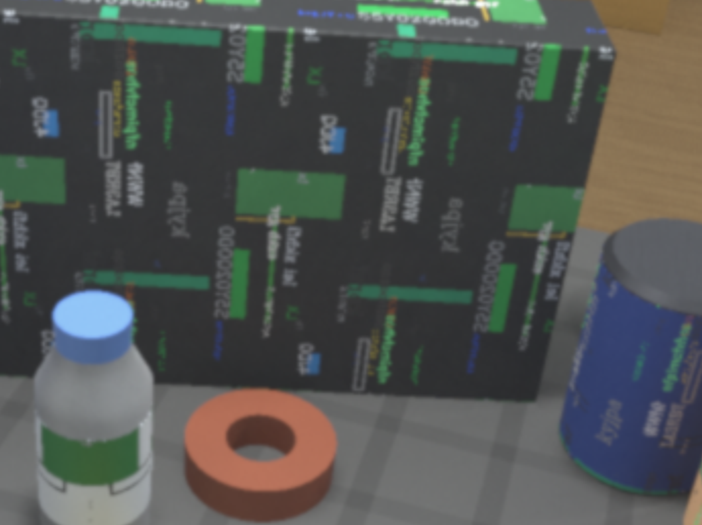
- Length of the straight line joining the can located at (660,353) and the box located at (245,173)? (in cm)
- 19.4 centimeters
- I'd like the distance from the camera to the box located at (245,173). (in cm)
- 58.6 centimeters
- For the point at (464,389) and the point at (686,344), which is farther from the camera?
- the point at (464,389)
- If I drew a straight line from the point at (481,62) to the point at (686,344), how long would it be? (in cm)
- 14.7 centimeters
- So how far away from us is the can located at (660,353) in this picture? (in cm)
- 57.3 centimeters
- Estimate how far the point at (289,483) lies from the point at (464,389) in the physical scene. (in cm)
- 12.3 centimeters
- Camera distance of the point at (690,448)? (in cm)
- 60.2 centimeters
- What's the range from the camera to the point at (283,239)? (in cm)
- 60.6 centimeters
